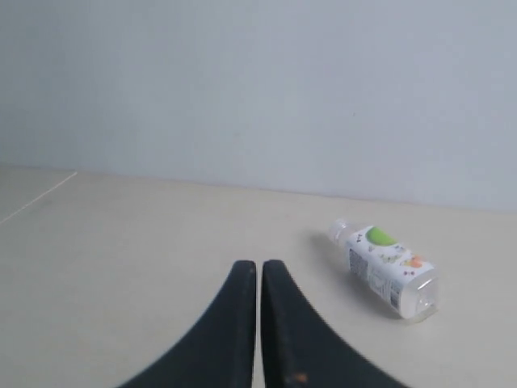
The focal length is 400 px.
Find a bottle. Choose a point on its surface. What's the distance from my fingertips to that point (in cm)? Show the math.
Where the fingertips would meet: pixel (255, 284), depth ~ 12.0 cm
Bottle: pixel (386, 268), depth ~ 49.6 cm
Ahead = object depth - fingertip depth = 49.6 - 12.0 = 37.6 cm
Right of the fingertips ~ 16.1 cm
Down from the fingertips ~ 7.9 cm
Total distance = sqrt(ahead**2 + right**2 + down**2) = sqrt(37.6**2 + 16.1**2 + 7.9**2) = 41.7 cm
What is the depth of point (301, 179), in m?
0.767
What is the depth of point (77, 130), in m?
0.965
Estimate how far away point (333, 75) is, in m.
0.627
